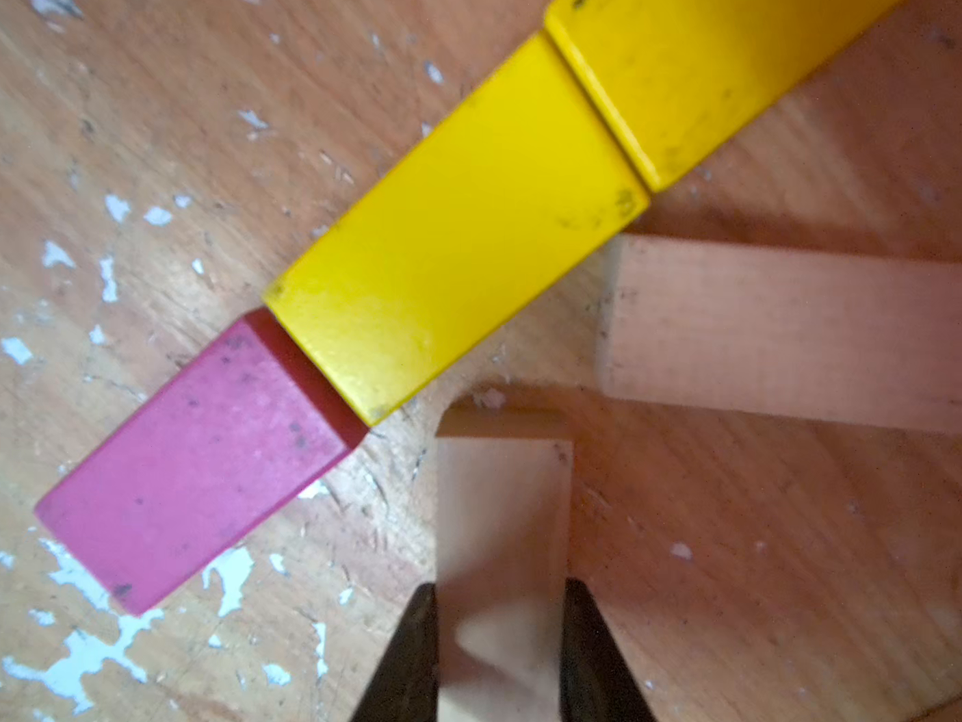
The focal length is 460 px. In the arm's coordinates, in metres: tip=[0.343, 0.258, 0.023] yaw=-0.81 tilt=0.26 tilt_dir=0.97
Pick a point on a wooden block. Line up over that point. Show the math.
Wooden block: at (503, 452)
Spot straight below the gripper: (505, 609)
Error right in the image ≈ -0.001 m
Error up in the image ≈ 0.037 m
Image right, in the arm's axes = (cos(yaw), sin(yaw)) = (cos(-0.81), sin(-0.81)) = (0.689, -0.724)
Image up, in the arm's axes = (-sin(yaw), cos(yaw)) = (0.724, 0.689)
Move = error right · image right + error up · image up = -0.001 · (0.689, -0.724) + 0.037 · (0.724, 0.689) = (0.026, 0.026) m
New position = tip + move = (0.343, 0.258) + (0.026, 0.026) = (0.369, 0.284) m
Distance to move = √(0.026² + 0.026²) = 0.037 m
Lined up already (within 0.02 m)? 0.037 ≥ 0.02, so no
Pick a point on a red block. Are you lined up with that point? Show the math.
Red block: at (248, 426)
Spot straight below the gripper: (505, 609)
Error right in the image ≈ -0.045 m
Error up in the image ≈ 0.040 m
Image right, in the arm's axes = (cos(yaw), sin(yaw)) = (cos(-0.81), sin(-0.81)) = (0.689, -0.724)
Image up, in the arm's axes = (-sin(yaw), cos(yaw)) = (0.724, 0.689)
Move = error right · image right + error up · image up = -0.045 · (0.689, -0.724) + 0.040 · (0.724, 0.689) = (-0.002, 0.060) m
New position = tip + move = (0.343, 0.258) + (-0.002, 0.060) = (0.341, 0.318) m
Distance to move = √((-0.002)² + 0.060²) = 0.060 m
Lined up (within 0.02 m)? 0.060 ≥ 0.02, so no
